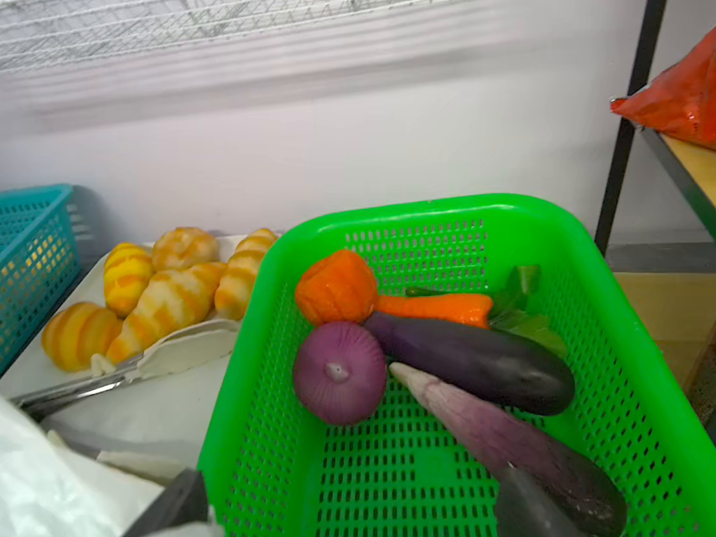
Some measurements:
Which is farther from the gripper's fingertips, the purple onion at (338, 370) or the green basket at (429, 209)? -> the green basket
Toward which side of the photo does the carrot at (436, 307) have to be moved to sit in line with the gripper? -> left
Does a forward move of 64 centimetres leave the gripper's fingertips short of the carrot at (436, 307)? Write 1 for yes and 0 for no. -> 0
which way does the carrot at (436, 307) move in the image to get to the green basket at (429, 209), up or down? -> up
